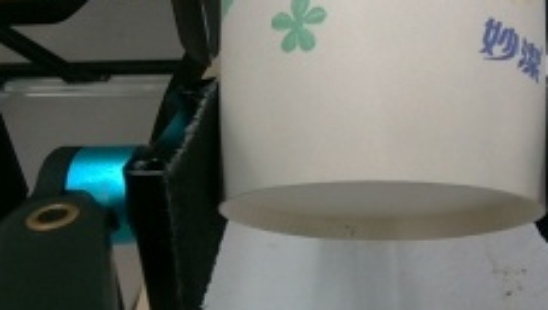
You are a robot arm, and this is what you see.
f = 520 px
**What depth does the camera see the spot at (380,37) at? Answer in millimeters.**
66 mm

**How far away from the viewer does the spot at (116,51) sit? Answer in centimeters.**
176.7 cm

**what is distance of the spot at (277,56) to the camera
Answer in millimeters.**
71 mm

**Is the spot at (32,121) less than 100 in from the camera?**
yes

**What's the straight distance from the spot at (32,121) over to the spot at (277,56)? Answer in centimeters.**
163.3 cm

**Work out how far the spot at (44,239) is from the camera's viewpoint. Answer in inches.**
2.6 in

